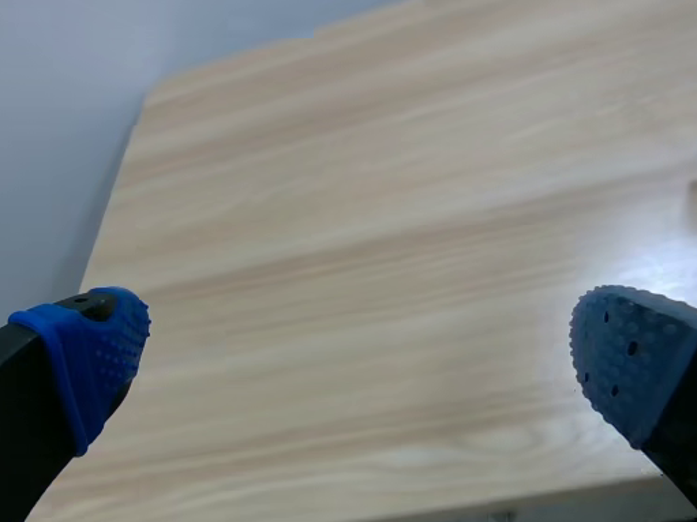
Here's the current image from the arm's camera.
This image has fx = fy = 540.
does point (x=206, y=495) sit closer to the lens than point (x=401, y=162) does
yes
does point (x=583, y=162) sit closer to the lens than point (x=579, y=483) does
no
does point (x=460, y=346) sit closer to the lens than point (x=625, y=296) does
no
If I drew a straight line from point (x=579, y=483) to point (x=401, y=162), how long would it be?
approx. 0.284 metres
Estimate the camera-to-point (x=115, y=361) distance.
approx. 0.098 metres
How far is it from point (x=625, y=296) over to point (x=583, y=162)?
approx. 0.341 metres
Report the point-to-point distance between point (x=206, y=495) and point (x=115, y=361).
approx. 0.236 metres
